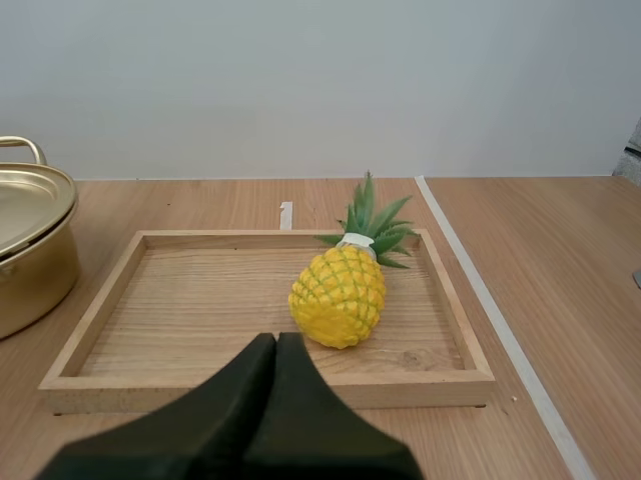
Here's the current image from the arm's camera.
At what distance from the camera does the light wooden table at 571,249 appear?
14.5 inches.
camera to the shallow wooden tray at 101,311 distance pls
10.6 inches.
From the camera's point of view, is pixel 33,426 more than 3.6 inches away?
Yes.
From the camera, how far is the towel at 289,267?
I can't see the towel here.
